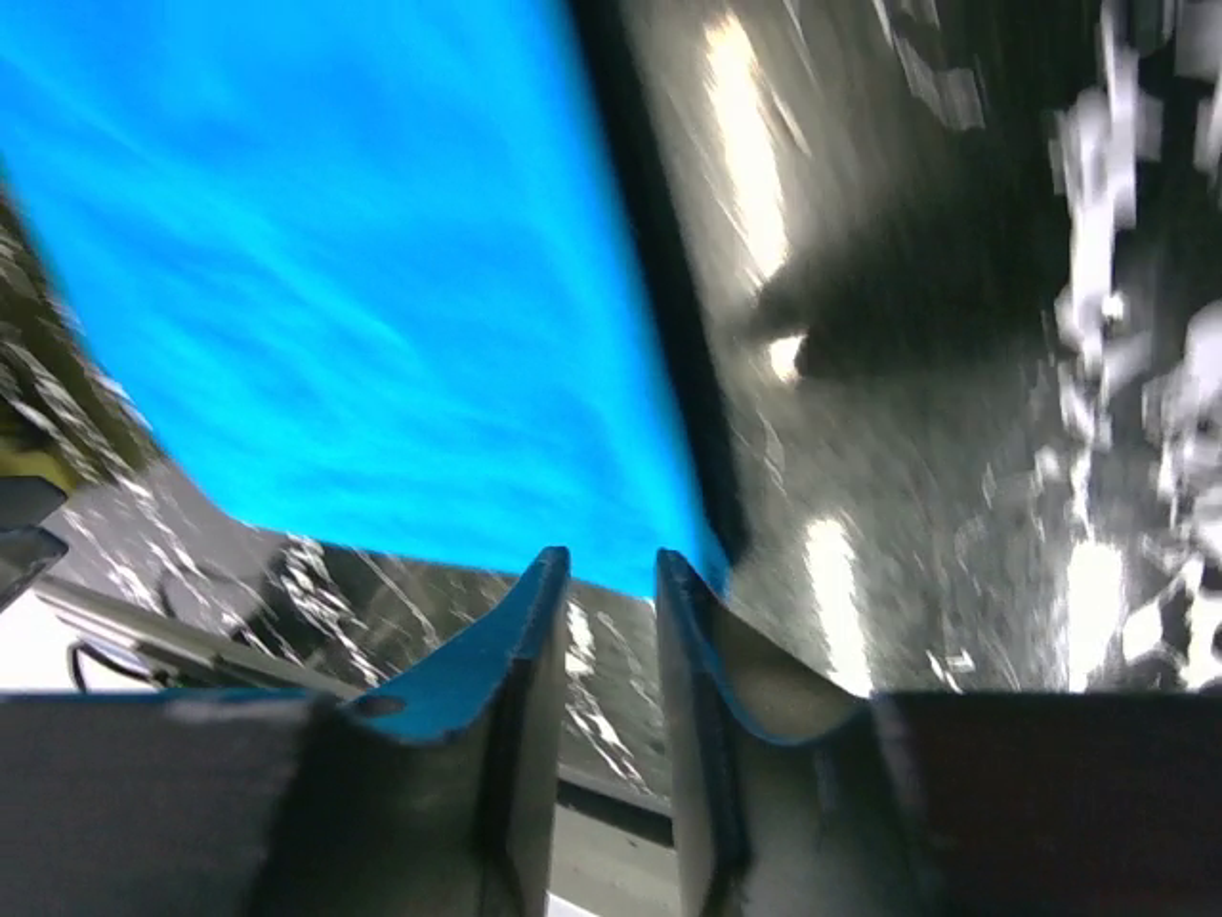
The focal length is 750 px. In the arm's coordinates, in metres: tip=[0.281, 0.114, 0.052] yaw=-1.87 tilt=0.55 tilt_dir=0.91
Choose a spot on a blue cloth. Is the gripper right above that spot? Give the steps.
Blue cloth: at (329, 224)
Spot straight below the gripper: (706, 441)
Error right in the picture ~ -0.099 m
Error up in the picture ~ 0.041 m
Picture right, in the arm's axes = (cos(yaw), sin(yaw)) = (cos(-1.87), sin(-1.87)) = (-0.295, -0.956)
Picture up, in the arm's axes = (-sin(yaw), cos(yaw)) = (0.956, -0.295)
Move = error right * picture right + error up * picture up = -0.099 * (-0.295, -0.956) + 0.041 * (0.956, -0.295) = (0.068, 0.083) m
Goal = tip + move = (0.281, 0.114) + (0.068, 0.083) = (0.349, 0.197) m
Distance to move = sqrt(0.068**2 + 0.083**2) = 0.107 m
Lined up (within 0.02 m)? 0.107 >= 0.02, so no
